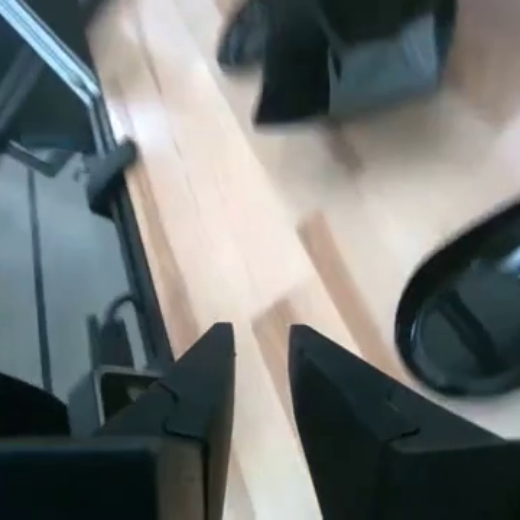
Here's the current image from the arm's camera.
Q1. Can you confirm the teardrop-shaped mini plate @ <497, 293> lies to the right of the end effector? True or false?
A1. true

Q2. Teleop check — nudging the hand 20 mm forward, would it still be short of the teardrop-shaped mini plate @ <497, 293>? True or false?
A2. true

